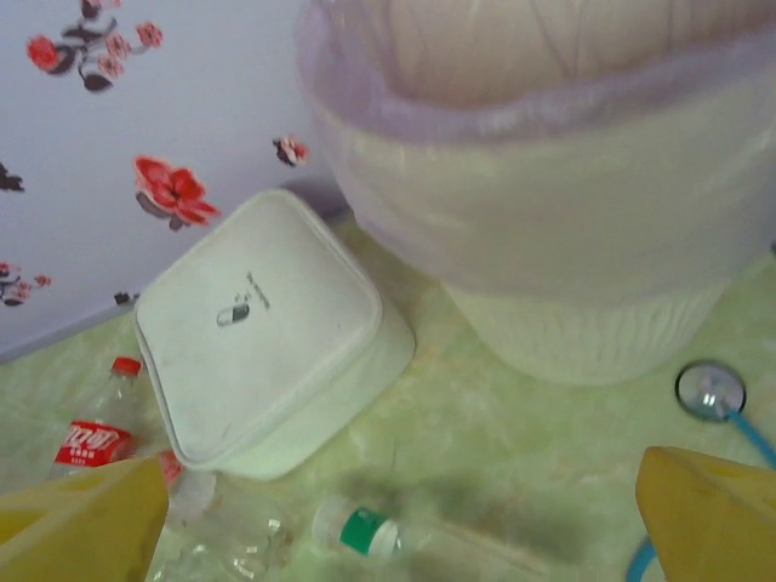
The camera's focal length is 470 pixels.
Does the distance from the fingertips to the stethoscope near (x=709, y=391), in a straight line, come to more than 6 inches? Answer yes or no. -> yes
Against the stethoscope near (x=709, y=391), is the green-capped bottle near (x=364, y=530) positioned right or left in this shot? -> left
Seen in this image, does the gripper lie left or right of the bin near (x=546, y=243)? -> left
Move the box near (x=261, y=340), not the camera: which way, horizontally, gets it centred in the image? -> right
